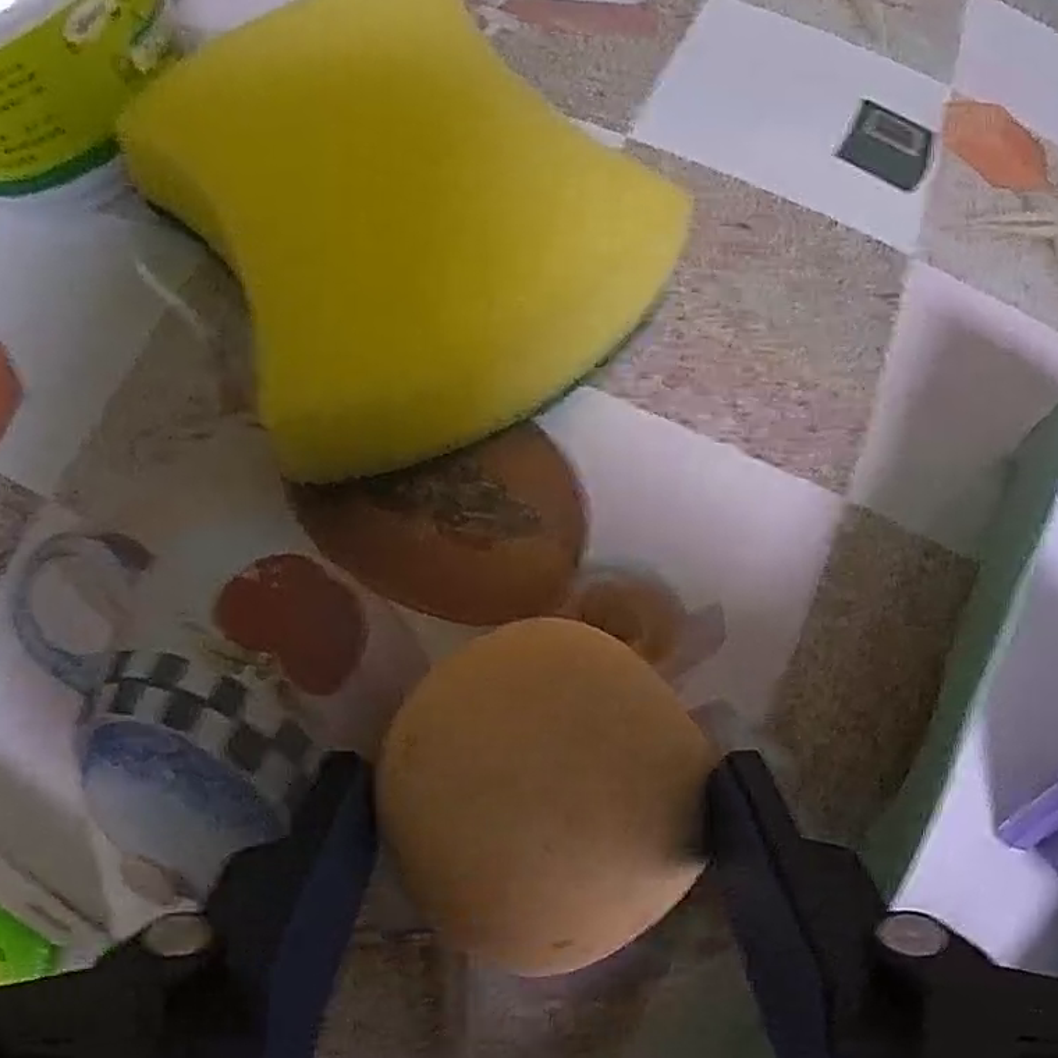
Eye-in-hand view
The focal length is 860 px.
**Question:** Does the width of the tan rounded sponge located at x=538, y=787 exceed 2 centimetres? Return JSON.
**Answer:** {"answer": true}

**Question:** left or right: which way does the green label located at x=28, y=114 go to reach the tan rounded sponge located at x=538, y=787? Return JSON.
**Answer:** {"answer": "right"}

